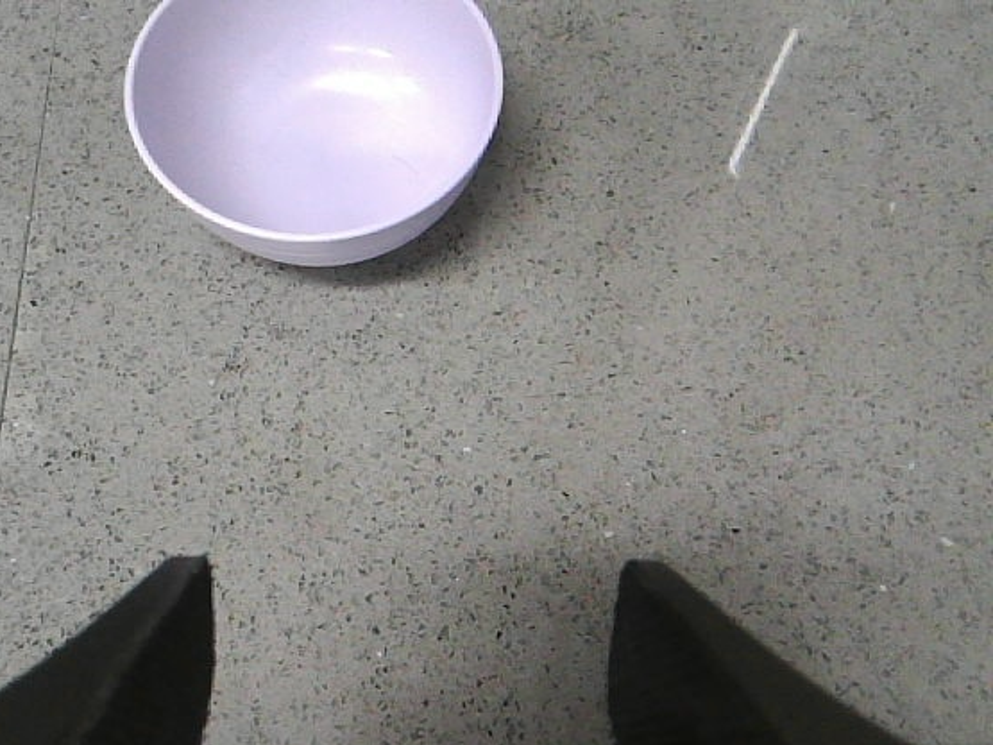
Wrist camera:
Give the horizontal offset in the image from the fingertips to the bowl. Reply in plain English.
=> I'd say 40 mm left.
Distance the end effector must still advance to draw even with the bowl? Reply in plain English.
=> Around 280 mm to go.
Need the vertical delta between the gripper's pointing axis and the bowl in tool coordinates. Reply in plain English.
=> I'd say 49 mm up.
